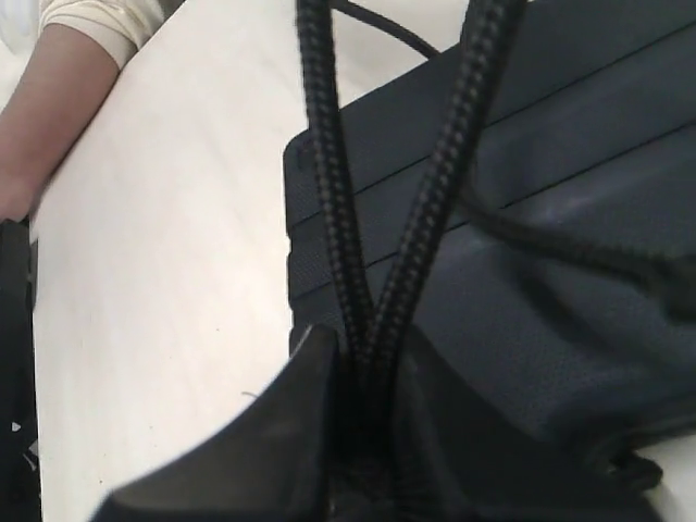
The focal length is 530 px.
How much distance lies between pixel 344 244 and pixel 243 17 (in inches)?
19.68

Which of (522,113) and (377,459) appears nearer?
(377,459)

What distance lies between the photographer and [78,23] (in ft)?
2.06

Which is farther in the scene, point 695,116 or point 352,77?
point 352,77

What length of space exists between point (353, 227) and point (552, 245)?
0.08 m

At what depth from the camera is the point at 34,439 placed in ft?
1.27

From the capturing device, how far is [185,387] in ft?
1.07

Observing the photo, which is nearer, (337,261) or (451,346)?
(337,261)

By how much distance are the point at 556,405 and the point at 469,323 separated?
36 mm

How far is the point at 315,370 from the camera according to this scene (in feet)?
0.31

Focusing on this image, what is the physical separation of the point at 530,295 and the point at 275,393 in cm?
10.7

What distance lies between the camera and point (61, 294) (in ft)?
1.55

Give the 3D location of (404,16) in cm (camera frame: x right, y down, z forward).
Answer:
(4.1, -16.1, 39.0)

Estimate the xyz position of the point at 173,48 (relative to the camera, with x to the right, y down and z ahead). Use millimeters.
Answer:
(-195, -215, 607)

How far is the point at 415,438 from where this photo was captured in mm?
80

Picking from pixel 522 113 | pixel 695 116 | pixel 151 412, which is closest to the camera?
pixel 695 116

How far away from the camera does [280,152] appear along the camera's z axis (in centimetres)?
39.1

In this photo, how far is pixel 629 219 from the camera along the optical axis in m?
0.16

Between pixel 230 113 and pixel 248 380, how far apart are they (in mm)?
251

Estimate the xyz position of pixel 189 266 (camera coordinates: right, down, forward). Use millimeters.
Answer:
(-112, 19, 384)

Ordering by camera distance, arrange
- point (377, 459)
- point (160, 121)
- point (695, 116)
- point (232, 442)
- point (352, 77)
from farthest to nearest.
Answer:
point (160, 121)
point (352, 77)
point (695, 116)
point (377, 459)
point (232, 442)

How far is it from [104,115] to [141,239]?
257mm

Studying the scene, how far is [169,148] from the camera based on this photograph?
49.2 centimetres
